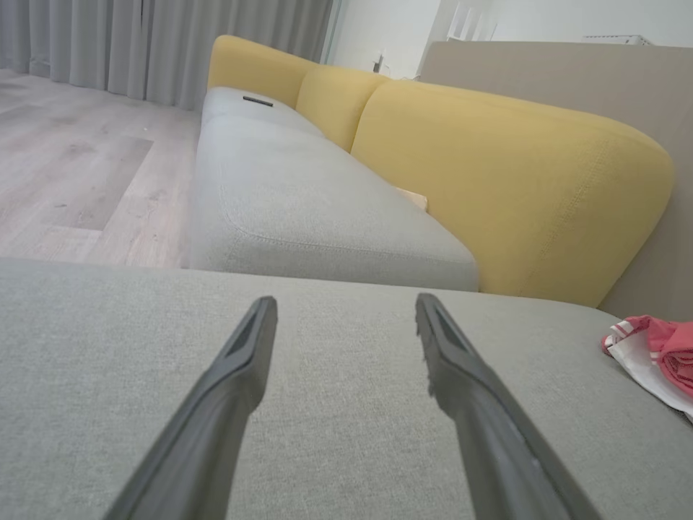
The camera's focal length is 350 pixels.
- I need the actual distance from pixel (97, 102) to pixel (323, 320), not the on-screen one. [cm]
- Approximately 302.7 centimeters
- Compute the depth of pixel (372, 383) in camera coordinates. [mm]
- Approximately 262 millimeters
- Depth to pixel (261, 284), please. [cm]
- Approximately 35.6 centimeters
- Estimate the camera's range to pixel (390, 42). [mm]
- Approximately 2078 millimeters
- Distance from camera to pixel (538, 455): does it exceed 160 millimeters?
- No
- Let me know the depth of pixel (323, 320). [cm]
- Approximately 32.4 centimeters
